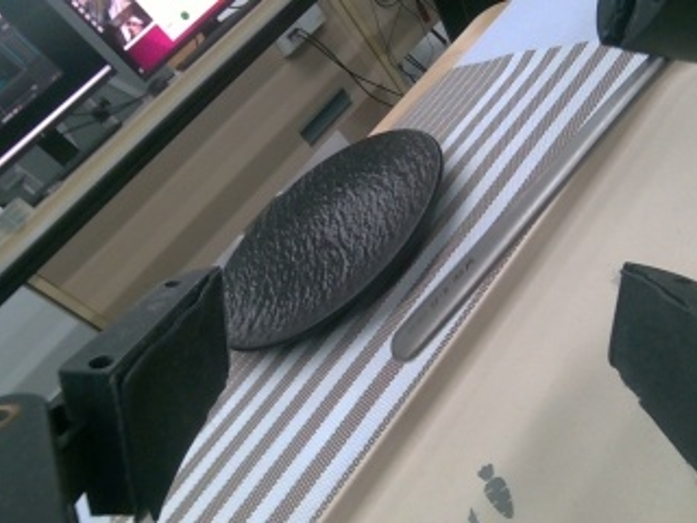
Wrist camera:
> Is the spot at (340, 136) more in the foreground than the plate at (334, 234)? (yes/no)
no
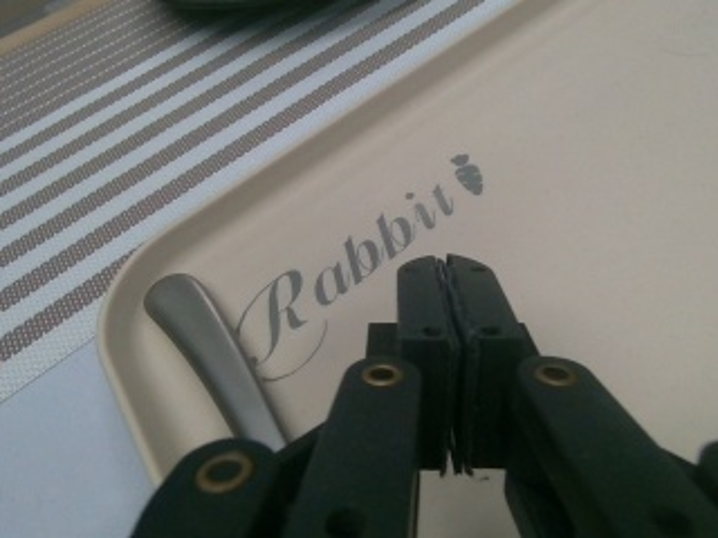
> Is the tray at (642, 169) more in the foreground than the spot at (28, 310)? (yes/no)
yes
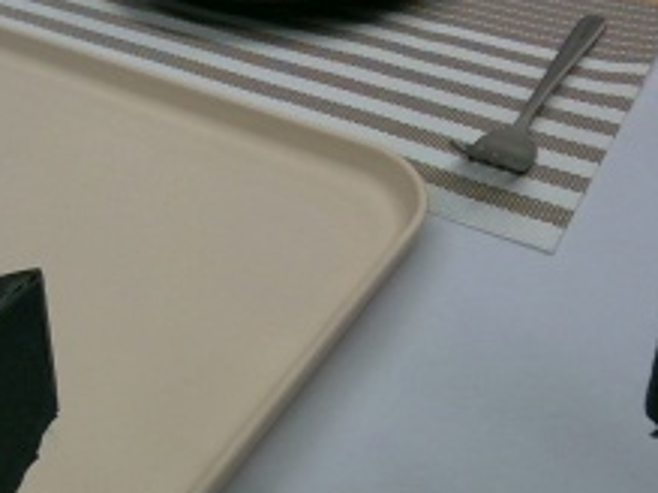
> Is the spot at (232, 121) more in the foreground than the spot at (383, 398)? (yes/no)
no
